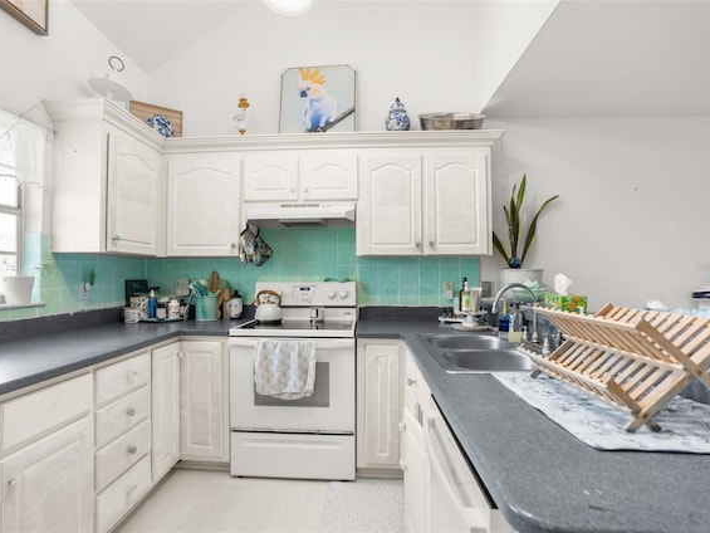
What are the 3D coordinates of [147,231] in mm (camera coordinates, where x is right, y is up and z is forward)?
(-1372, 228, 2413)

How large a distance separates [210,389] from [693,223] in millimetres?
3458

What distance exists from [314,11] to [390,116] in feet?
3.58

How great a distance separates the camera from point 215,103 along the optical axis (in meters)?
2.92

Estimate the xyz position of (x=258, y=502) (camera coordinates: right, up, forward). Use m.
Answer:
(-0.52, -1.26, 1.99)

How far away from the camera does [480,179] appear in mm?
2518

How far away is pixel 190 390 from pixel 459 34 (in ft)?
10.3

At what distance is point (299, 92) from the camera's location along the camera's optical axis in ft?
9.41

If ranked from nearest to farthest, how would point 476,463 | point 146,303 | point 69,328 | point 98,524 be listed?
point 476,463
point 98,524
point 69,328
point 146,303

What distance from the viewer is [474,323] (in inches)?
90.9

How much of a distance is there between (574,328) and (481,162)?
1.72m

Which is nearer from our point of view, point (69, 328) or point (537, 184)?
point (69, 328)

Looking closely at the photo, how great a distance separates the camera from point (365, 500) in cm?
202

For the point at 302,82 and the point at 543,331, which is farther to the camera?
the point at 302,82

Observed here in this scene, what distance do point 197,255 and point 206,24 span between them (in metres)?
1.83

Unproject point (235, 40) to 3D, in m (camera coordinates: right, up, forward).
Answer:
(-0.95, 1.79, 2.93)

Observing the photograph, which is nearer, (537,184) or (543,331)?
(543,331)

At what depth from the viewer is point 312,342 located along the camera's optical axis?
217 centimetres

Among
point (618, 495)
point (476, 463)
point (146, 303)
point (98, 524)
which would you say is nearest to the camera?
point (618, 495)

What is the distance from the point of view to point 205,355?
224cm

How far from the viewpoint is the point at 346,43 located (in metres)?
2.90

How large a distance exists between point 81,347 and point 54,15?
1.89 m

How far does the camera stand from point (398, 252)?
254 cm
